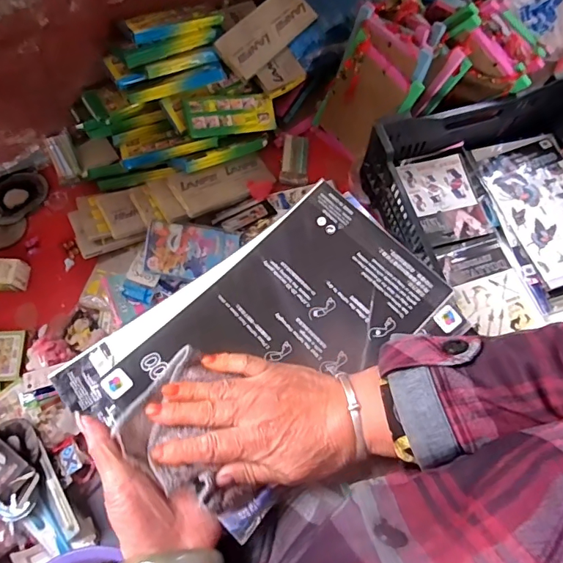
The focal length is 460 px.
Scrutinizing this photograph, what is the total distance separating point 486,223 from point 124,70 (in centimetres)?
72.2

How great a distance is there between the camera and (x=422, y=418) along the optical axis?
1.013 ft

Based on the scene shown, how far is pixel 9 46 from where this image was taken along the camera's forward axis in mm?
728

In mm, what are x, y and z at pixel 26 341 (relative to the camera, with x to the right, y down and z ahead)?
(-474, 112, 844)

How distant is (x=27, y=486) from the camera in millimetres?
707

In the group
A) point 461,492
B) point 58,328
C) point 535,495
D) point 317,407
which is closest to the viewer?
point 535,495

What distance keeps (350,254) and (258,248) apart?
85 mm

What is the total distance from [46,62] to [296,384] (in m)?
0.78

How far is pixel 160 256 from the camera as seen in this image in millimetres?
811

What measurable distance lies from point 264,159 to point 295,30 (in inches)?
10.12

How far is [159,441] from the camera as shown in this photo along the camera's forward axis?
13.66 inches

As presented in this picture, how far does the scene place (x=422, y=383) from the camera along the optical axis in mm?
317

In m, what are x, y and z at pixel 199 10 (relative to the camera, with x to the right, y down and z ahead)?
(-0.154, -0.504, 0.829)

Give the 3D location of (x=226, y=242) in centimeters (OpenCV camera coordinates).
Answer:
(-10.5, -7.5, 86.1)

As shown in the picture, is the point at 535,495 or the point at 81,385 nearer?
the point at 535,495

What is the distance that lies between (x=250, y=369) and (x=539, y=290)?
25.38 inches

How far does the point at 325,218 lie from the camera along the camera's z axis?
0.43 metres

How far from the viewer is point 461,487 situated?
0.28m

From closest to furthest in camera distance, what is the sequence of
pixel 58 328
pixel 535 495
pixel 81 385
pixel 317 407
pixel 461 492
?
pixel 535 495, pixel 461 492, pixel 317 407, pixel 81 385, pixel 58 328

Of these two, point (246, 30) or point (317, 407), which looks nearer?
point (317, 407)

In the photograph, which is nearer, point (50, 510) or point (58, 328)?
point (50, 510)

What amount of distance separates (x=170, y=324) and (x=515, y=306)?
0.63 metres

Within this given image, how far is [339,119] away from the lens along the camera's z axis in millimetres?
913
